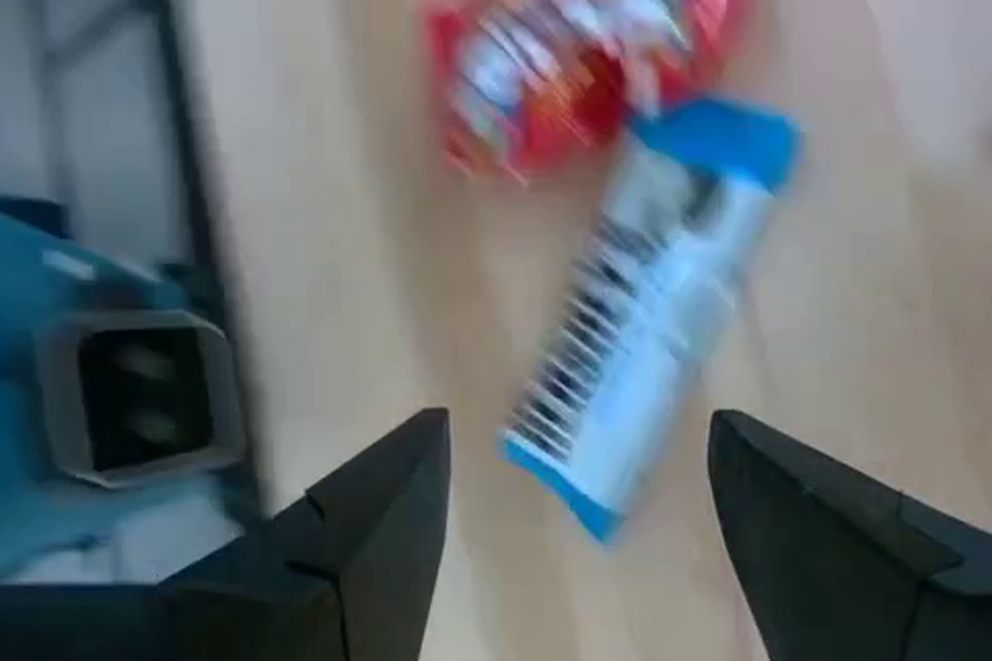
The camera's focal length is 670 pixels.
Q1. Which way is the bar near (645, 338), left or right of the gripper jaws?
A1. right

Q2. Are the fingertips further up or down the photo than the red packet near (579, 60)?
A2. down

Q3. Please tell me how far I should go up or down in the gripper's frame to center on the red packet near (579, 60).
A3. up: 59 mm

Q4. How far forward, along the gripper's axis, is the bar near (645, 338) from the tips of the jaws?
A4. around 29 mm

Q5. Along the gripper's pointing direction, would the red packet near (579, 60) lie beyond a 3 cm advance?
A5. yes

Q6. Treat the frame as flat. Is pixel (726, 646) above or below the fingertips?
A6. below

